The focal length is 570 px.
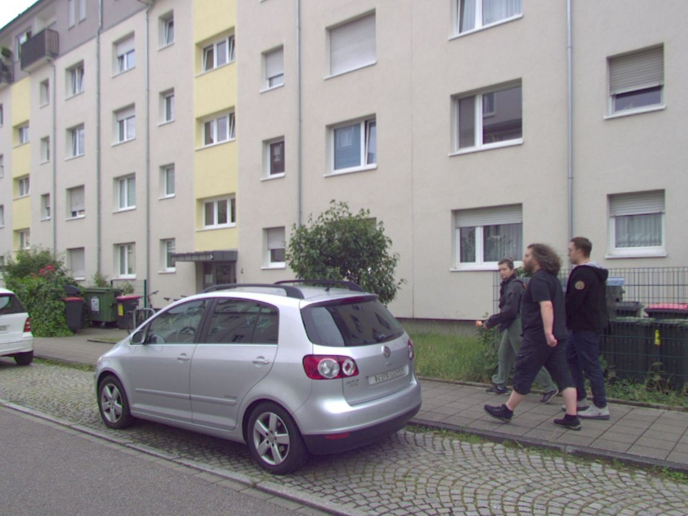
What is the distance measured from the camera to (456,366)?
8265 mm

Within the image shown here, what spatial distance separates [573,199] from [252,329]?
917 cm

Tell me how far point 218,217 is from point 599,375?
15795 mm

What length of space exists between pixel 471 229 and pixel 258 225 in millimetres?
7003

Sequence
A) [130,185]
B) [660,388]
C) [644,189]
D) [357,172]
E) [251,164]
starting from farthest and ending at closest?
[130,185] > [251,164] > [357,172] > [644,189] > [660,388]

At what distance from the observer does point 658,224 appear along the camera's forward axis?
11.5 metres

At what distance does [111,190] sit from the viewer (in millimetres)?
23642

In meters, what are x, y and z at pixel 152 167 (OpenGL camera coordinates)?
(-7.40, 3.37, -21.81)

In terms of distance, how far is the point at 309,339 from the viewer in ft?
15.4

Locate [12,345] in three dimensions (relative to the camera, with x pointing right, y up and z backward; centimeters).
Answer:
(-645, -166, -1079)

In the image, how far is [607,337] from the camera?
5905mm

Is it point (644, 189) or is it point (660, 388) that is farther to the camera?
point (644, 189)

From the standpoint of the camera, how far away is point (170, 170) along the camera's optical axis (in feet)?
71.1

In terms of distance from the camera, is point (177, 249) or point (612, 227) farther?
point (177, 249)

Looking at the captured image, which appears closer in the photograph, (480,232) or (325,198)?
(480,232)

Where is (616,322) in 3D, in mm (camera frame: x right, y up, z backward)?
(2738, -631, -5871)

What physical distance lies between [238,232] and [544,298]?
46.2 ft

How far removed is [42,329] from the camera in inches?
628

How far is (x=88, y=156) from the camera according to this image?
25.0 meters

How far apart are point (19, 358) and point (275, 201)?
27.9 feet

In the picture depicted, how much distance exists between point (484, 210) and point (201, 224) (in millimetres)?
10687

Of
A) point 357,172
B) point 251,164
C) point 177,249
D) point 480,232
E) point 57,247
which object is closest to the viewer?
point 480,232

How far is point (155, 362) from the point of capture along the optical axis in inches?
224
